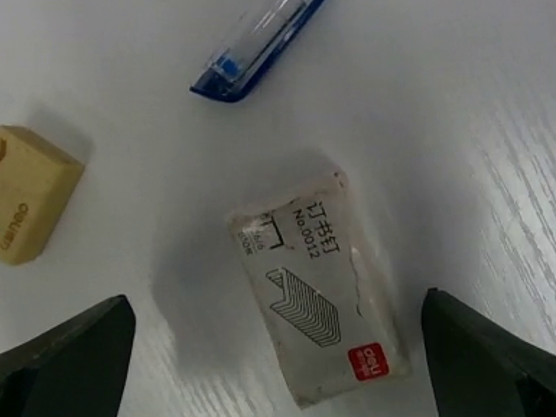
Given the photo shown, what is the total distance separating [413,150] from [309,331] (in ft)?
0.171

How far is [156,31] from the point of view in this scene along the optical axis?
15.3 centimetres

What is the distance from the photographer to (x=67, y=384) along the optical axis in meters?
0.105

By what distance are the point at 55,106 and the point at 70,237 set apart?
0.037 meters

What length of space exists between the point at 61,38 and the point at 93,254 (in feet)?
0.197

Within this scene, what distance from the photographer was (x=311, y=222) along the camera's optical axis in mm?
135

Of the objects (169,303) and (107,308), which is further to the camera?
(169,303)

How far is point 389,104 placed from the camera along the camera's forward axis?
144 millimetres

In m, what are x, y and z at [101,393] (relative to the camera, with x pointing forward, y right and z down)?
(0.123, -0.038, 0.040)

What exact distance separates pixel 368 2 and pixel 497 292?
80 millimetres

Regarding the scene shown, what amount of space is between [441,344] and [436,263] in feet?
0.078

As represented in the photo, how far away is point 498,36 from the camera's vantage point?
0.138 meters

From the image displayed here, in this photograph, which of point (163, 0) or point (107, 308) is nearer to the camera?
point (107, 308)

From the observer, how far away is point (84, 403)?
0.114 meters

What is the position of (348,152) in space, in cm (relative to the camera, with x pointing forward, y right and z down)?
(14.7, 1.8, -1.4)

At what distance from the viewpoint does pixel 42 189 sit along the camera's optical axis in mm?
153

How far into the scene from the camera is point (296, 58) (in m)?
0.147

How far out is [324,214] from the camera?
0.442 feet

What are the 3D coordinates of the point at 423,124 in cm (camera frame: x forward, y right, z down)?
(14.3, 3.7, -2.1)

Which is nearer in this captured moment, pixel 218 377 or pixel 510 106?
pixel 510 106

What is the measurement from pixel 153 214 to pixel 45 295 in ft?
0.138
